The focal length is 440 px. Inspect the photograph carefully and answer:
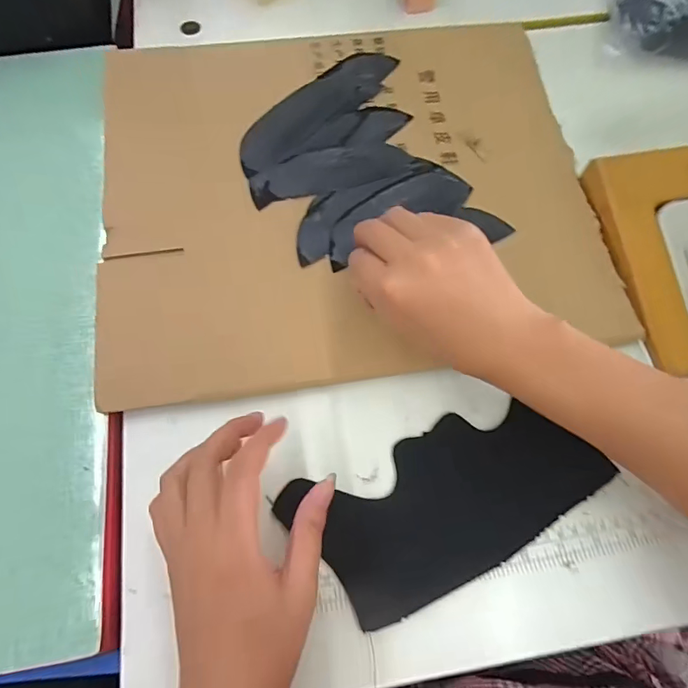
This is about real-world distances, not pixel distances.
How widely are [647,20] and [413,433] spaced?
450mm

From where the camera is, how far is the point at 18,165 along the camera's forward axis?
42.3 centimetres

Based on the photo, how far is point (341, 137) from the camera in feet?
1.302

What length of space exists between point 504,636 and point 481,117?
415mm

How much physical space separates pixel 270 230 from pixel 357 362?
13.4 centimetres

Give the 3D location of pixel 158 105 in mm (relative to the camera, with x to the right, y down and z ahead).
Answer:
(-162, -209, 388)

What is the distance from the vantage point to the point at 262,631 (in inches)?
8.40

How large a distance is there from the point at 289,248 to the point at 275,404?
0.125 meters

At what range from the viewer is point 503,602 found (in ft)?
0.925

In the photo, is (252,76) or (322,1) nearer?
(252,76)

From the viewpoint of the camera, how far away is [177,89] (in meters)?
0.399

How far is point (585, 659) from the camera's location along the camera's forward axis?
0.343 m

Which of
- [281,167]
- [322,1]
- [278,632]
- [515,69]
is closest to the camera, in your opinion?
[278,632]

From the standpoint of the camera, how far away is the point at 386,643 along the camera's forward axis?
0.271 metres

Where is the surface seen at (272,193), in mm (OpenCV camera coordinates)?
(-60, -125, 371)

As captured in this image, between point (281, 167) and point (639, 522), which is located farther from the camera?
point (281, 167)

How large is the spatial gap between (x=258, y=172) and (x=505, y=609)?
0.373m

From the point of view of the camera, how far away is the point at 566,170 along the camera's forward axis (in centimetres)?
39.2

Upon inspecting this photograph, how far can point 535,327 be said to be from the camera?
0.243 m

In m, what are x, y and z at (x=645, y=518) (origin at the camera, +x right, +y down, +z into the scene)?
(0.205, 0.119, 0.301)

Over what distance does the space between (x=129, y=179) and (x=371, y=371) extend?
0.251 m

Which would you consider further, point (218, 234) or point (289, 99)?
point (289, 99)

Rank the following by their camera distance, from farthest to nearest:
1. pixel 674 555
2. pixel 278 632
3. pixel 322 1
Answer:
pixel 322 1 > pixel 674 555 > pixel 278 632
